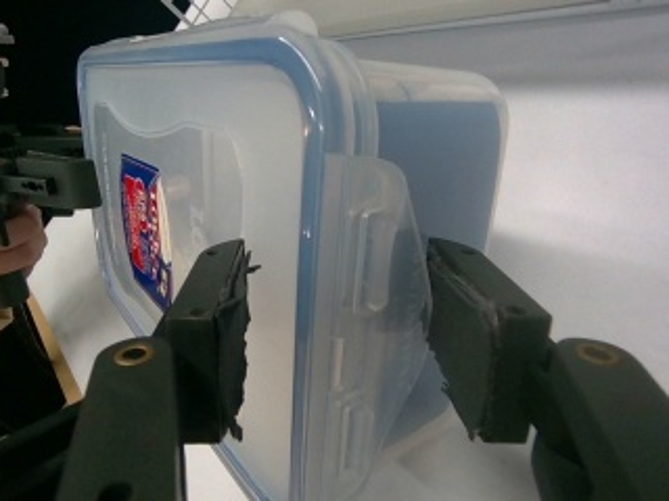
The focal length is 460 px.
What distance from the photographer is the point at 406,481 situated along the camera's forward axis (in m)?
0.160

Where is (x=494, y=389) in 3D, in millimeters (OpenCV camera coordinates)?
(25, 22, 73)

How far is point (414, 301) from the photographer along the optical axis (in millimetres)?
95

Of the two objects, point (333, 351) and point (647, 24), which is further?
point (647, 24)

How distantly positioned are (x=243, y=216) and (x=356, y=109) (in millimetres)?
43

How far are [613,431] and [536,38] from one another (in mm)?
194

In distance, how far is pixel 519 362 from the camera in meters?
0.072

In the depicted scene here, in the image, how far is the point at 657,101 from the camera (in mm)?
163

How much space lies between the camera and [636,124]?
6.43 inches

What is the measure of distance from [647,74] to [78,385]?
38.0 centimetres

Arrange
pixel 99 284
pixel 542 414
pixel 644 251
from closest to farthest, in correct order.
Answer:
pixel 542 414 < pixel 644 251 < pixel 99 284

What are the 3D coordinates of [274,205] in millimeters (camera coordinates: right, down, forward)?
(-12, -9, 93)

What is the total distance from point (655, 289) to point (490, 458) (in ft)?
0.234

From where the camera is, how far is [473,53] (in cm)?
22.3

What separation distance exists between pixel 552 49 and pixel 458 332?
0.166 metres

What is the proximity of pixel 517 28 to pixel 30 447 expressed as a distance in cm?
23.6

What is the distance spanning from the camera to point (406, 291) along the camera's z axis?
92mm

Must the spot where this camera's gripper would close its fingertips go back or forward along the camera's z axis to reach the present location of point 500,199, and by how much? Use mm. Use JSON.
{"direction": "forward", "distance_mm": 70}

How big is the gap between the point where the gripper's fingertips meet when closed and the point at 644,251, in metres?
0.101

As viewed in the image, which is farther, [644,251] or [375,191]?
[644,251]

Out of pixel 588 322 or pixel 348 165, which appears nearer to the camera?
pixel 348 165

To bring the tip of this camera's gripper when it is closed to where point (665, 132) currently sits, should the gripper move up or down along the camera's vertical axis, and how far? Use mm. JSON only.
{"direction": "up", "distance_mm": 47}

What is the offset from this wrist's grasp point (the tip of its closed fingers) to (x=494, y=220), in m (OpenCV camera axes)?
(0.062, -0.020, 0.068)

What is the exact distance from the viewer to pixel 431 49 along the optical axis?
0.244m

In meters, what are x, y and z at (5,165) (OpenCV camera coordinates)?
(-0.158, -0.041, 0.204)

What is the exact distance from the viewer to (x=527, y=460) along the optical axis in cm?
14.3

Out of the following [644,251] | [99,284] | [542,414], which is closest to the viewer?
[542,414]
